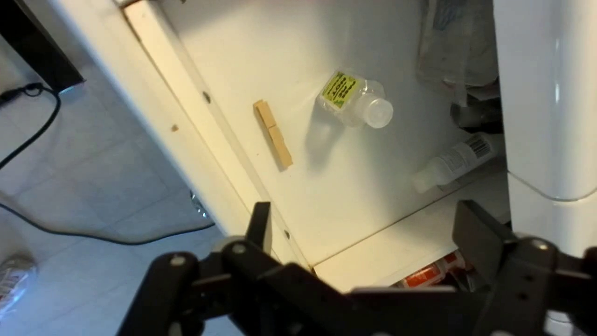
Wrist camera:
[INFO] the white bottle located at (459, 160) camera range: 0.401 metres
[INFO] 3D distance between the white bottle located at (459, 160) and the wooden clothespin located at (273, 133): 0.223 metres
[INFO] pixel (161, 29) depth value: 0.220 metres
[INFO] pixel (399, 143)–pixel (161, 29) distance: 0.277 metres
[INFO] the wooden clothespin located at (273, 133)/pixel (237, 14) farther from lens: The wooden clothespin located at (273, 133)
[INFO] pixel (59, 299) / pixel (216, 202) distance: 1.326 metres
